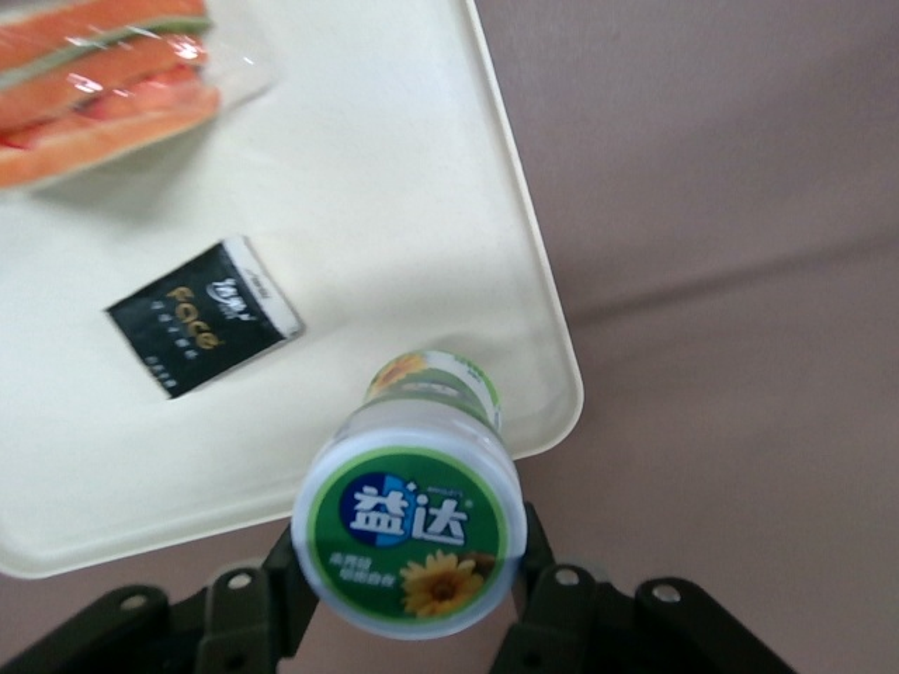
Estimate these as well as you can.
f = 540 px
<question>how long is the thing, the small black packet near (217, 312)
No need to be exact.</question>
<answer>~73 millimetres</answer>
<question>How wide must the gripper open to fit around the small black packet near (217, 312)? No need to be exact.</question>
<answer>~52 millimetres</answer>
<question>what is distance of the small black packet near (217, 312) to the camera
No need to be exact.</question>
<answer>~251 millimetres</answer>
<question>What is the direct line distance between the small black packet near (217, 312) and the tray near (370, 179)? No need to be exact.</question>
<answer>~95 millimetres</answer>
